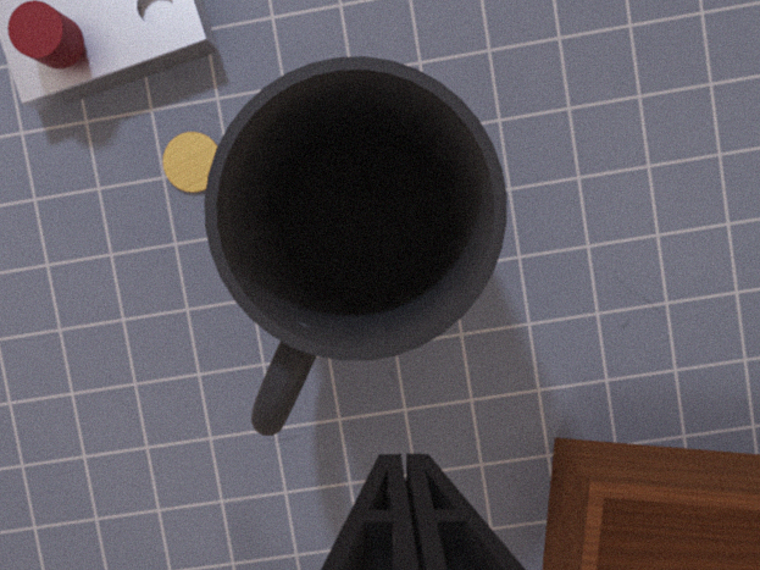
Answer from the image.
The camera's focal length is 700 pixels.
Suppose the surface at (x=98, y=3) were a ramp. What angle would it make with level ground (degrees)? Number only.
0
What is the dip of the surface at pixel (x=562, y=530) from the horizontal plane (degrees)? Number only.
90
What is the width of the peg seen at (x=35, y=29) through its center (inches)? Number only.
0.7
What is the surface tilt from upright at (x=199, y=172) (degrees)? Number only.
90
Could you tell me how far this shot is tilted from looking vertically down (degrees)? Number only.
5
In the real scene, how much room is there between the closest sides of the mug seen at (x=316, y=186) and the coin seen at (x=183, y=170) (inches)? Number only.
0.9
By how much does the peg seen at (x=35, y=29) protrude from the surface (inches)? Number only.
0.7
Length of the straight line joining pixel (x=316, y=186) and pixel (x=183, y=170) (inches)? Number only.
2.0
